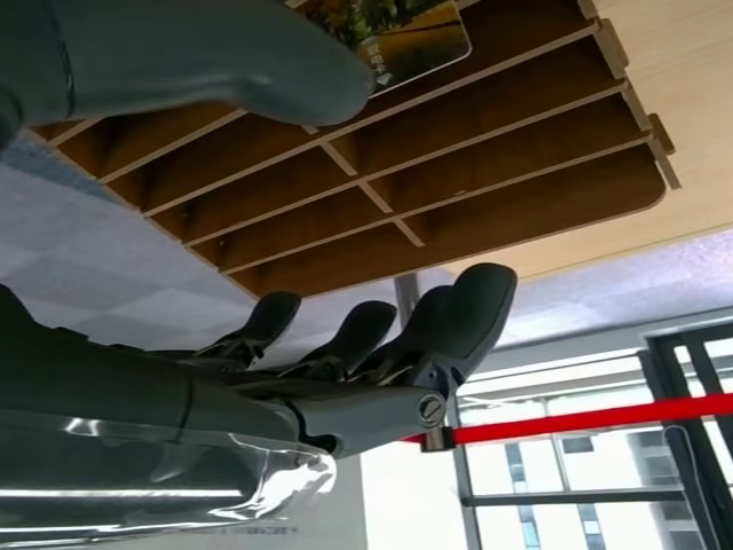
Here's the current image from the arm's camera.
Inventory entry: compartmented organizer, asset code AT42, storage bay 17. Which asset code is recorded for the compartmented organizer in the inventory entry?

The recorded asset code is AT42.

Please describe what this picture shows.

A dark robotic hand is seen close up near a brown compartmented organizer on a light wooden surface, with a card in the organizer, a red strip, and windows in the background.

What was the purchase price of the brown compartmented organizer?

The photo cannot show that.

The card @ (401, 33) vs the spot at (80, 141): is the first one nearer the camera? Yes or no?

yes

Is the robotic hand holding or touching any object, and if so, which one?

The robotic hand does not appear to be gripping anything, though whether it is touching something is not clear.

